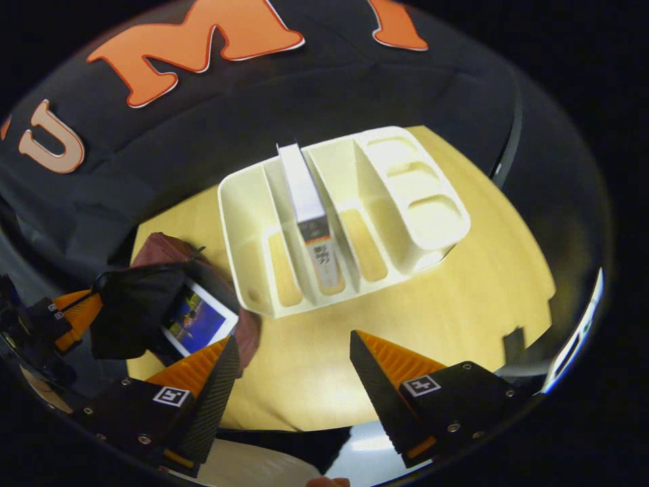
1. What's the distance to pixel (180,338) from the camera position? Report lengths in millimeters.
320 millimetres
2. Pick the nearer of pixel (163,289) and pixel (204,349).
pixel (204,349)
3. how far is it pixel (180,338) to pixel (334,257)
Report lengths in millimeters.
351 millimetres
4. Please report the distance between the lens and pixel (236,270). Report lengths in millimeters.
297 millimetres
5. Tell me the distance between pixel (345,145) and pixel (240,91). Report lengths in millimeters.
243 millimetres
6. Distance, pixel (204,349) to pixel (163,289)? Report lengths in millimeters.
257 millimetres
